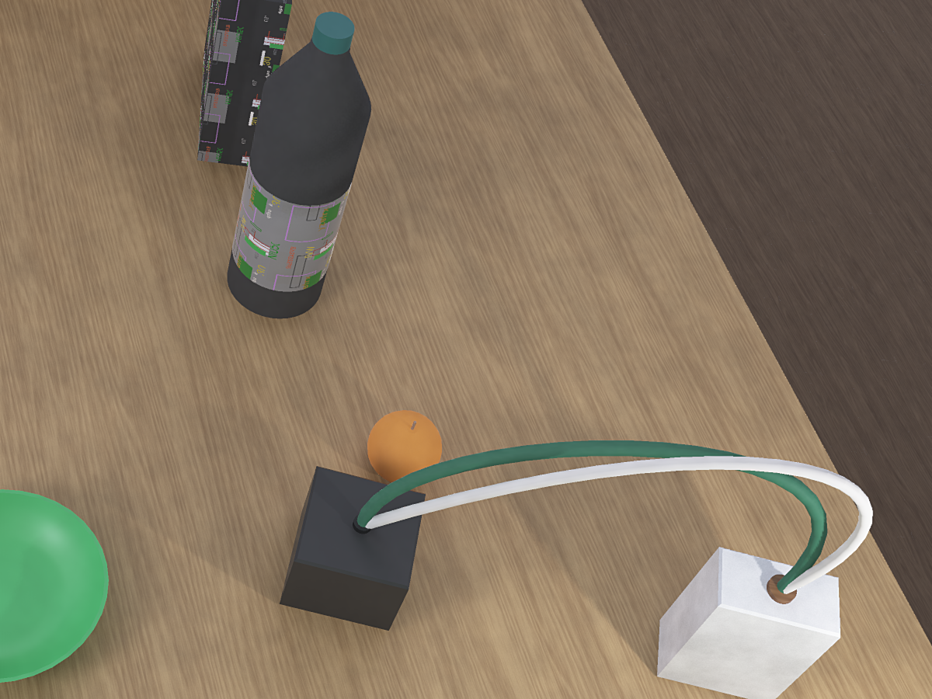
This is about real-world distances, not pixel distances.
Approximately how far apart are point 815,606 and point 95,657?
0.547 meters

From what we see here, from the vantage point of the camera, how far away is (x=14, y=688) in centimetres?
103.0

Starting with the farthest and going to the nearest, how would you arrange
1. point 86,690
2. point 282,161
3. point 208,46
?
1. point 208,46
2. point 282,161
3. point 86,690

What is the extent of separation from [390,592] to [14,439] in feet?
1.099

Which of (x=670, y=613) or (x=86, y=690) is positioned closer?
(x=86, y=690)

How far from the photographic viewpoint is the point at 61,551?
42.89 inches

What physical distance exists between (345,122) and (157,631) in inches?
16.49

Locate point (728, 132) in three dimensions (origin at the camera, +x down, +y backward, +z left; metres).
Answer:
(-0.450, -2.943, -0.545)

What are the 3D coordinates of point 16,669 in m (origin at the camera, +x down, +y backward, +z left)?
(0.230, -1.021, 0.323)

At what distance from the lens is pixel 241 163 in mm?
1385

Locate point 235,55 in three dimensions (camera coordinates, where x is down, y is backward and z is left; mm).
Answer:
(-264, -1274, 207)

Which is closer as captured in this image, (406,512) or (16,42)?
(406,512)

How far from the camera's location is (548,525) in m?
1.231

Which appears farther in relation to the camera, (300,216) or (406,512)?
(300,216)

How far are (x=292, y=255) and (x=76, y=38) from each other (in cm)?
40.1

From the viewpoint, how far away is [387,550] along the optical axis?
3.573ft

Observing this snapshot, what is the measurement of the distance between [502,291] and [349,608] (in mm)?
393

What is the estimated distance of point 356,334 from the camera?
4.271 feet

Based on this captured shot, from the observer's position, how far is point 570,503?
4.103 feet

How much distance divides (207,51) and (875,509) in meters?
1.535

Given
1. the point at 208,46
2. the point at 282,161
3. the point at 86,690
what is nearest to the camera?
the point at 86,690

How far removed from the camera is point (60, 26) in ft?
4.721

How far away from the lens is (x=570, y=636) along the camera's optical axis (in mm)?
1172
